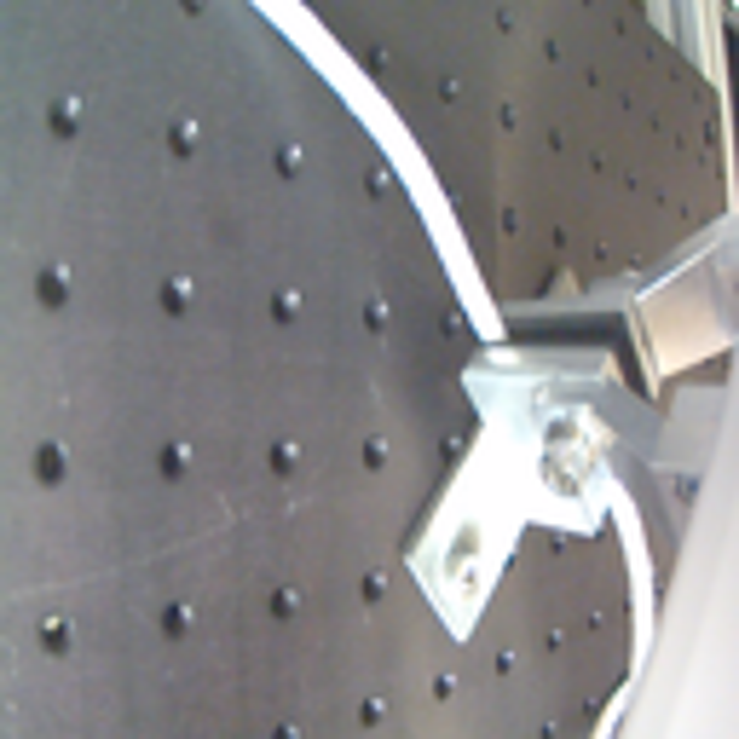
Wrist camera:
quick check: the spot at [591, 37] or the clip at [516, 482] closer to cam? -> clip at [516, 482]
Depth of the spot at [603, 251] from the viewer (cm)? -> 20.2
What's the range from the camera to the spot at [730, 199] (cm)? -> 29.1
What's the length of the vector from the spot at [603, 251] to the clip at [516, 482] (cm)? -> 8.0
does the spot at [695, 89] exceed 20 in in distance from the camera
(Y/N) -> N.
